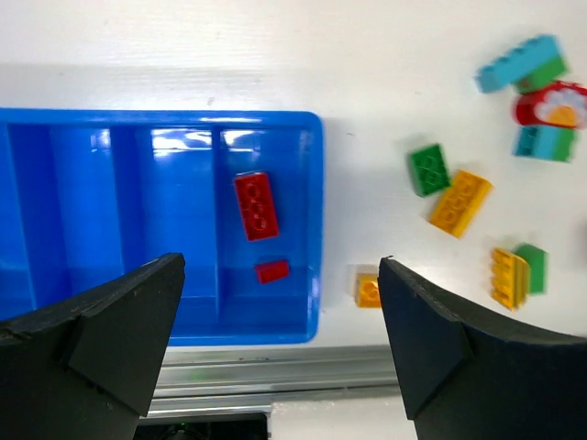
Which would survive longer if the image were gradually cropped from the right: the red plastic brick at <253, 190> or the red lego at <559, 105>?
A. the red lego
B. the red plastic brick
B

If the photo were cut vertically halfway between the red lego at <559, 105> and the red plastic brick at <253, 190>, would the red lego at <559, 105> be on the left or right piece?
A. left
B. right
B

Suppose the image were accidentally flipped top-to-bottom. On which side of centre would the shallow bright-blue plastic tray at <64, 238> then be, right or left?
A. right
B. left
B

